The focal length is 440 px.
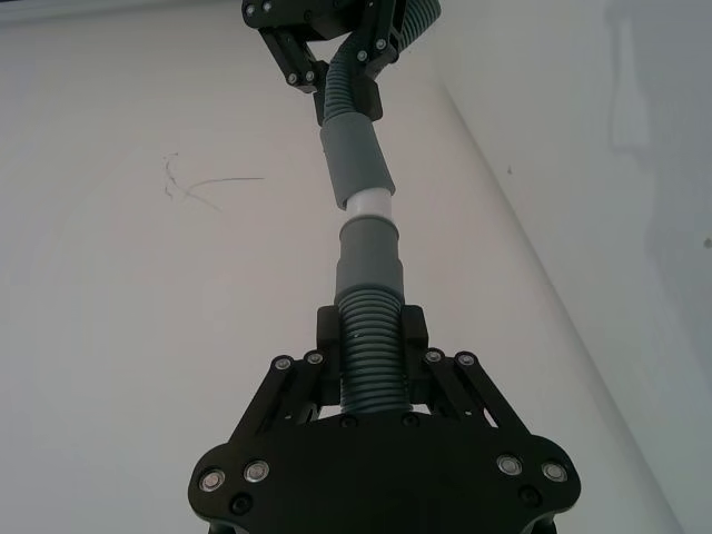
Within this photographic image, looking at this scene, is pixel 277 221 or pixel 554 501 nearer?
pixel 554 501

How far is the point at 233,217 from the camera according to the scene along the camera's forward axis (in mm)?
563

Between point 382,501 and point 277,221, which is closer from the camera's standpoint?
point 382,501

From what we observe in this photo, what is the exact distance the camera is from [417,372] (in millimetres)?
150

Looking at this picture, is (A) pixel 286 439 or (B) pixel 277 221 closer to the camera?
(A) pixel 286 439

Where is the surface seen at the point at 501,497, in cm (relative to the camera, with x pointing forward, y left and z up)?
(9.8, -3.3, -5.1)

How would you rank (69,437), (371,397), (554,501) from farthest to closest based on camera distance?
1. (69,437)
2. (371,397)
3. (554,501)

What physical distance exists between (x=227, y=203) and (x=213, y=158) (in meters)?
0.081

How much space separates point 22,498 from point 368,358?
1.468 feet

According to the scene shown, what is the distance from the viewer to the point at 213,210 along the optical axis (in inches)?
22.27

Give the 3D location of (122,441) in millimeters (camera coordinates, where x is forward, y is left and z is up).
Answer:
(438, 234, -174)

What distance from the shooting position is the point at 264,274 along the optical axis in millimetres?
527

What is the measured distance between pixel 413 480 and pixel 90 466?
44.8 cm

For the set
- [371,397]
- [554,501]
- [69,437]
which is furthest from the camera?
[69,437]

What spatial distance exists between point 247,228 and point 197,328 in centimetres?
14.0

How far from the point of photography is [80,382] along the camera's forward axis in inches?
18.13

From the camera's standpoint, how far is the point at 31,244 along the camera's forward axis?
528mm

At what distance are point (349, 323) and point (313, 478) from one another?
0.071 m

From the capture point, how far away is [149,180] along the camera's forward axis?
58.2cm

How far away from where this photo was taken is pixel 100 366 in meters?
0.469

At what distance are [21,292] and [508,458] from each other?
0.577 meters

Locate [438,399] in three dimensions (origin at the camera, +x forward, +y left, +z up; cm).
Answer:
(14.3, -2.7, -4.3)

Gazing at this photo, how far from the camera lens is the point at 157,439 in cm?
44.1
